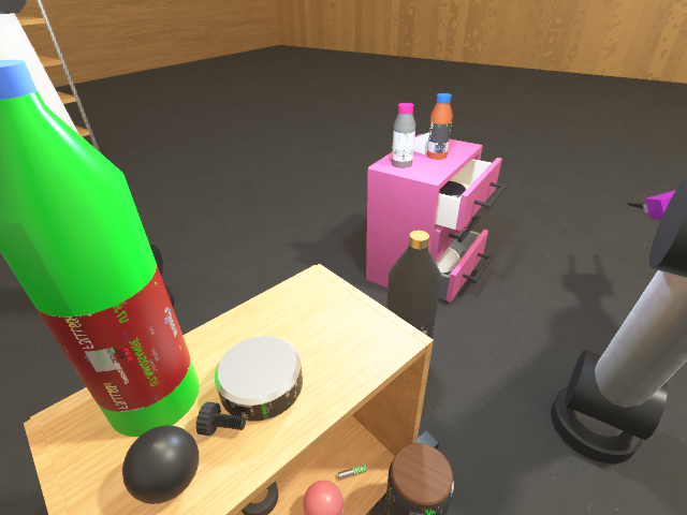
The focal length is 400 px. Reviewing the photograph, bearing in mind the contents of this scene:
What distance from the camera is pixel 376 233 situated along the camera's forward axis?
92.7 cm

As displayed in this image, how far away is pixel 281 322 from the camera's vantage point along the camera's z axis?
0.490 metres

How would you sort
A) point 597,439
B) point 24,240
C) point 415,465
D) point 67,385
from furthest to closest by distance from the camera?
point 67,385 → point 597,439 → point 415,465 → point 24,240

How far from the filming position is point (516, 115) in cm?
215.1

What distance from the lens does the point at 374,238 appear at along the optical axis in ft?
3.083

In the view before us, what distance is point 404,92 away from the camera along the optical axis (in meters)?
2.600

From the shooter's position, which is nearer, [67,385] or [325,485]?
[325,485]

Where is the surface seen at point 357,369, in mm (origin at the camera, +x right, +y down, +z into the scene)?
(16, 122, 430)

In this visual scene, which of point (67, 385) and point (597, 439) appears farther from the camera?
point (67, 385)

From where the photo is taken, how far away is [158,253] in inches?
35.28

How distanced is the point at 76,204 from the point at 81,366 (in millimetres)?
145

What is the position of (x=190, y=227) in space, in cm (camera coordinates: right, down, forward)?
(-48.3, -9.3, 125.3)

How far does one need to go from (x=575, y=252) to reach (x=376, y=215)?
613 mm

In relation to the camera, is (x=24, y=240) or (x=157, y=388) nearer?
(x=24, y=240)

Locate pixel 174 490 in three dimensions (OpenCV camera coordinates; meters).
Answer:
(-0.130, 0.179, 0.304)

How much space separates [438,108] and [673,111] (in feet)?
7.003

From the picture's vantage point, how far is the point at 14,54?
54.7 cm

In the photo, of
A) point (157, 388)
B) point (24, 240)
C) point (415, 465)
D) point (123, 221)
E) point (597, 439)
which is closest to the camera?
point (24, 240)

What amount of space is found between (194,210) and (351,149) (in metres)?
0.768

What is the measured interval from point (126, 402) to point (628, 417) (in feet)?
2.160

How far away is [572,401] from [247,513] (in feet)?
1.686

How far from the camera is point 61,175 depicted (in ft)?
0.796

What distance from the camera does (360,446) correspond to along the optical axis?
0.651 m
